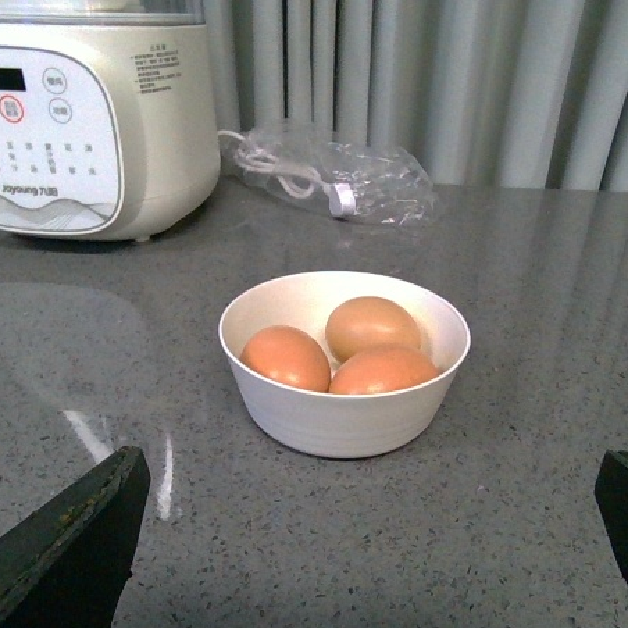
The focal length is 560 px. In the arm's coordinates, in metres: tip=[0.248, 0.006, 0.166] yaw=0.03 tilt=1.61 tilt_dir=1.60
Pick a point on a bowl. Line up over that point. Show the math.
Bowl: at (345, 409)
Where the gripper would land: below the image
Gap right in the image ≈ 0.002 m
Gap up in the image ≈ 0.105 m
Image right, in the arm's axes = (cos(yaw), sin(yaw)) = (cos(0.03), sin(0.03)) = (1.000, 0.030)
Image up, in the arm's axes = (-sin(yaw), cos(yaw)) = (-0.030, 1.000)
Move = gap right · image right + gap up · image up = 0.002 · (1.000, 0.030) + 0.105 · (-0.030, 1.000) = (-0.001, 0.105) m
New position = tip + move = (0.248, 0.006) + (-0.001, 0.105) = (0.247, 0.111) m
Length of the move = √((-0.001)² + 0.105²) = 0.105 m
Lined up before moving (within 0.02 m)? 0.105 ≥ 0.02, so no
